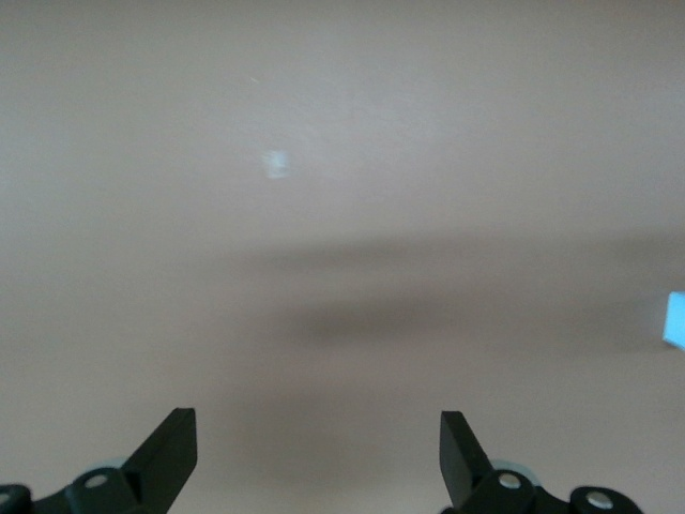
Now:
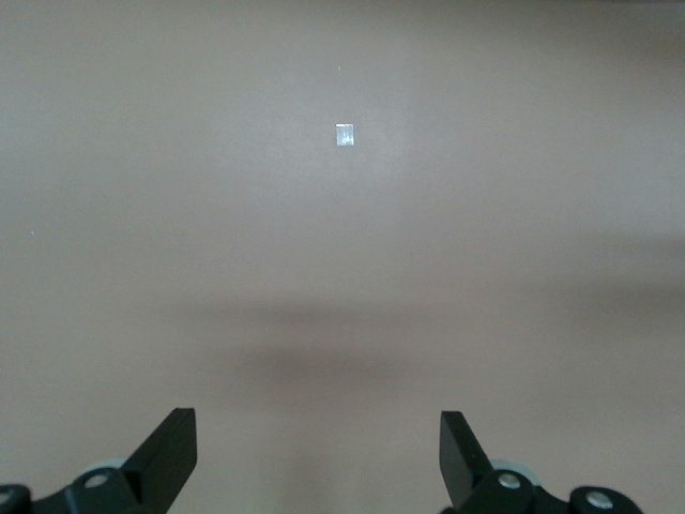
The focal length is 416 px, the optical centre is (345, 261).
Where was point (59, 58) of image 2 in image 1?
out of view
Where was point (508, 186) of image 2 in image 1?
[497, 203]
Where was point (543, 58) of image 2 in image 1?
[522, 28]
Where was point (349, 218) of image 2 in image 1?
[301, 271]
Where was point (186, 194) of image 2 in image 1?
[106, 270]
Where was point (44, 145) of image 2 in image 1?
out of view
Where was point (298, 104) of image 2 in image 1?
[214, 143]
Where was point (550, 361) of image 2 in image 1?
[577, 405]
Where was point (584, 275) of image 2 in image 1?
[610, 298]
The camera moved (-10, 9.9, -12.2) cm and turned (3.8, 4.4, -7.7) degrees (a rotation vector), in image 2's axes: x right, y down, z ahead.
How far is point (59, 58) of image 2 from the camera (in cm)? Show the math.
In image 1: out of view, so can't triangulate
Depth ~ 56.5 cm
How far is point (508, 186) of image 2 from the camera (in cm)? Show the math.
In image 1: (497, 203)
Lens distortion: small
With the camera's turn undone = (497, 203) rotated by (-3.8, -4.4, 7.7) degrees = (465, 250)
Parallax in y = 250 - 186 = 64 px
Pixels from centre = 250 - 261 = -11 px
Depth = (focal length * move down - pixels from centre * move ahead) / parallax = (416 * 9.9 - (-11) * (-12.2)) / 64 = (4118.4 - 134.2) / 64 = 3984.2 / 64 = 62.3 cm
